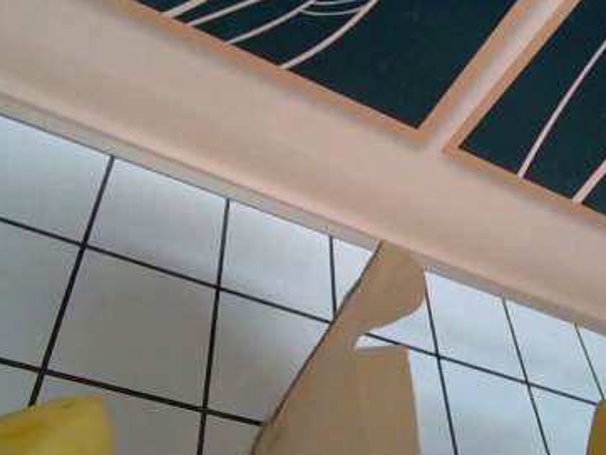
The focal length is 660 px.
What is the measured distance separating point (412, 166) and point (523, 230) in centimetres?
14.6

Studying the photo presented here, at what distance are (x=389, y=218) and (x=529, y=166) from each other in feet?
0.461

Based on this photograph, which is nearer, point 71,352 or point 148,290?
point 71,352

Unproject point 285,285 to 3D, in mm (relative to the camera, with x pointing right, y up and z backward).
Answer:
(-13, -45, -532)

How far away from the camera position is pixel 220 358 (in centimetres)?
45.8

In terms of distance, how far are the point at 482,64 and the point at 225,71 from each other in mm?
209

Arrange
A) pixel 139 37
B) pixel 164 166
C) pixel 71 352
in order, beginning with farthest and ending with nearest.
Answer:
pixel 164 166, pixel 139 37, pixel 71 352

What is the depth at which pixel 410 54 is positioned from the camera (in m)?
0.519

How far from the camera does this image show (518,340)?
632 mm

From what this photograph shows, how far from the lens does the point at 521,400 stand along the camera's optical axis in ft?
1.888

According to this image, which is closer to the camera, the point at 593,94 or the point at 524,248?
the point at 593,94

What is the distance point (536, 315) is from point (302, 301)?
11.17 inches

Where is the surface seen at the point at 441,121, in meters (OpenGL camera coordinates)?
(0.120, 0.092, -0.564)

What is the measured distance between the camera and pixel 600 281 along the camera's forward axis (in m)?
0.713

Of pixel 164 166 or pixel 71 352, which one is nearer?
pixel 71 352

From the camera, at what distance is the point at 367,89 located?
54.2 cm

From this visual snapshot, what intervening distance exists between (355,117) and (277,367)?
22.0 centimetres

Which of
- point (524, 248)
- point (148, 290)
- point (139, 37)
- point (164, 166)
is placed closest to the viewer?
point (148, 290)

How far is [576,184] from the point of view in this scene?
24.25 inches

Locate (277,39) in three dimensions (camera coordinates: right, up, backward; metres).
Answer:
(-0.020, 0.147, -0.510)

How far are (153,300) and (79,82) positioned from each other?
19.7 cm

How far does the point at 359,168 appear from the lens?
1.965 feet

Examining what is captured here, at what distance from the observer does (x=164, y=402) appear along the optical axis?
417mm
